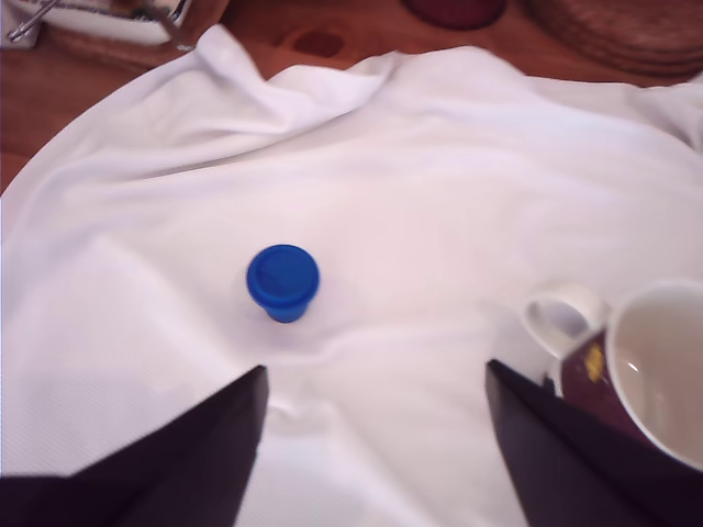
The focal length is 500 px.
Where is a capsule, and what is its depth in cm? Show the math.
Position in the image: (283, 280)
Edges: (257, 253), (309, 305)
Size in the image = sqrt((309 - 257)**2 + (305 - 253)**2) = 74 px
True size ~ 4.0 cm
Depth = focal length * true size / size in the image = 500 * 4.0 / 74 = 27.0 cm
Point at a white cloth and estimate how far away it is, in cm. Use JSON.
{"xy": [417, 220], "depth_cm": 33.3}
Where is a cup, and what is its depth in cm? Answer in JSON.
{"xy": [643, 379], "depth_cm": 28.0}
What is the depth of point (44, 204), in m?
0.31
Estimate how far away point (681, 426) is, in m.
0.26
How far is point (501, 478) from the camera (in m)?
0.26
